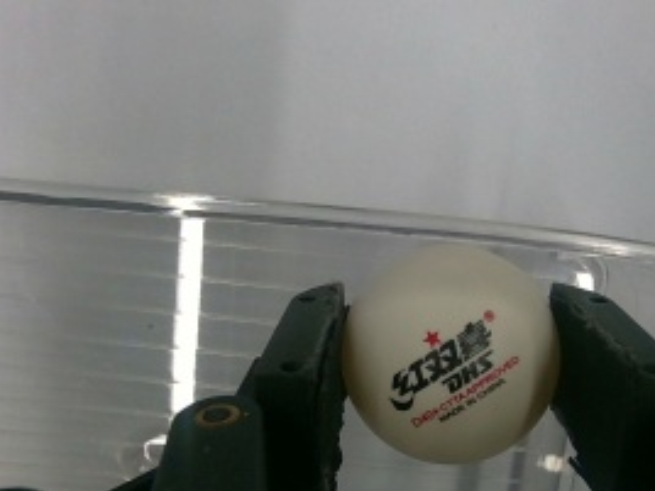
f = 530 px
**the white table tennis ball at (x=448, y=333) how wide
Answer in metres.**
roughly 0.037 m

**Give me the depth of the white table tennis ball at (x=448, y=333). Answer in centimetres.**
I'd say 8.3 cm.

